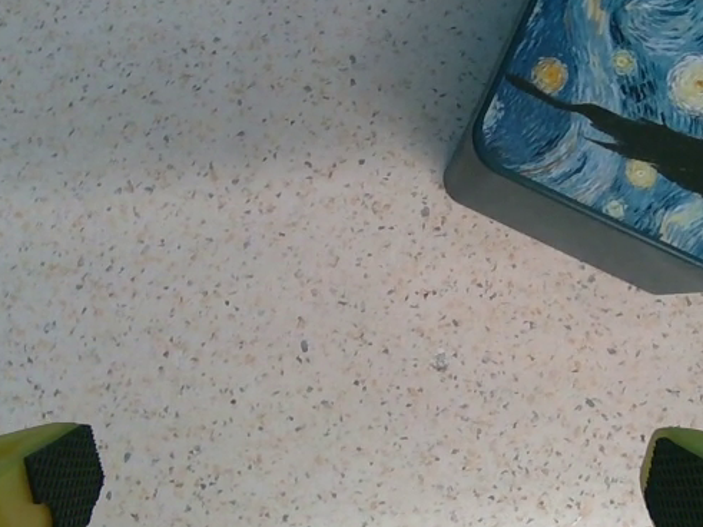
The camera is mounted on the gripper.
### how far left-right is the box at [660, 122] relative to the hand
10.4 centimetres to the right

### Please report the distance between the lens and the box at [660, 122].
19.7 centimetres

